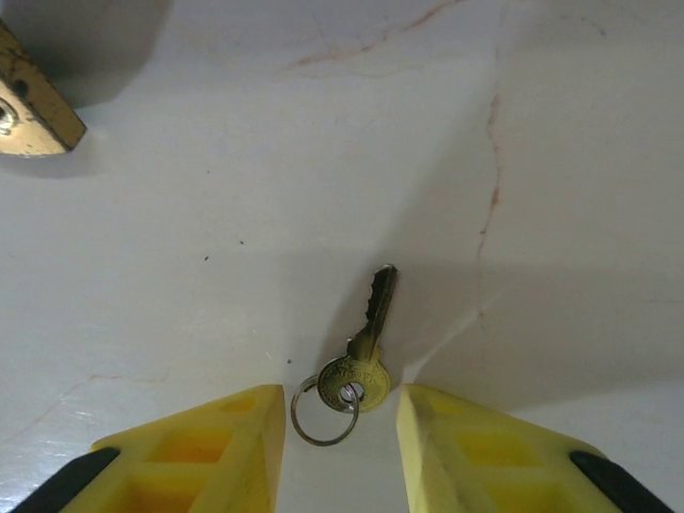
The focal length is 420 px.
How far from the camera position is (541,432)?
2.77 inches

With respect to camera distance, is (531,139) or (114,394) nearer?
(531,139)

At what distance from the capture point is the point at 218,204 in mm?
87

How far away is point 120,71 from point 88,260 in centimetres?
4.2

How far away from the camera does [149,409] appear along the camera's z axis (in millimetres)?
104

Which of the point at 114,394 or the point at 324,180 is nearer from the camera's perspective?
the point at 324,180

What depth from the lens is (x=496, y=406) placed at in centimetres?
8.9

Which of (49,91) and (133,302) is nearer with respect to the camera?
(49,91)

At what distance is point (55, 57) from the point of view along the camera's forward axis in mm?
84

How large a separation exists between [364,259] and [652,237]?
0.05 m

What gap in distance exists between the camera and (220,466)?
6.1 cm

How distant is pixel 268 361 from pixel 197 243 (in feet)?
0.10

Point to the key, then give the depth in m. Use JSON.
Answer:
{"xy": [369, 340], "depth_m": 0.088}

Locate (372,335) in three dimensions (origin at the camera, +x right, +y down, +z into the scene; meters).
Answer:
(0.007, 0.016, 0.088)

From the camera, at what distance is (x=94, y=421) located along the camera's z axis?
107 mm

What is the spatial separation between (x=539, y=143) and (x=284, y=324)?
0.201ft

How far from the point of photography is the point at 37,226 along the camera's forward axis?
95mm

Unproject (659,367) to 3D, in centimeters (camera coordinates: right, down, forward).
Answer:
(6.3, 2.2, 8.1)
